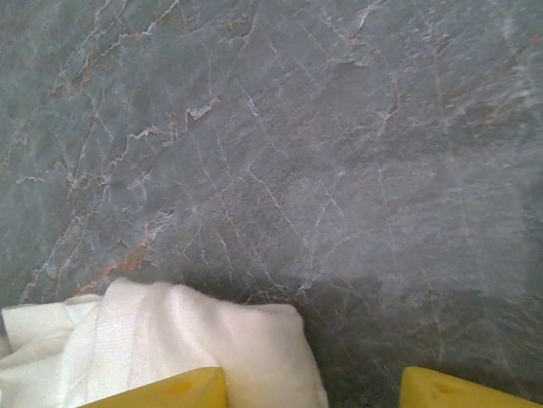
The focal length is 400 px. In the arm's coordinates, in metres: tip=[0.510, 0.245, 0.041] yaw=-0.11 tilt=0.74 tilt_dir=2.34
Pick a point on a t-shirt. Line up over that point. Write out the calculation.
T-shirt: pixel (185, 331)
Going straight down, the gripper lands at: (346, 368)
Gap right in the image ≈ -0.037 m
Gap up in the image ≈ 0.010 m
Image right, in the arm's axes = (cos(yaw), sin(yaw)) = (cos(-0.11), sin(-0.11)) = (0.994, -0.110)
Image up, in the arm's axes = (-sin(yaw), cos(yaw)) = (0.110, 0.994)
Move = gap right × image right + gap up × image up = -0.037 × (0.994, -0.110) + 0.010 × (0.110, 0.994) = (-0.036, 0.014) m
Goal = tip + move = (0.510, 0.245) + (-0.036, 0.014) = (0.474, 0.259) m
Length of the move = √((-0.036)² + 0.014²) = 0.039 m
Lined up already (within 0.02 m)? 0.039 ≥ 0.02, so no
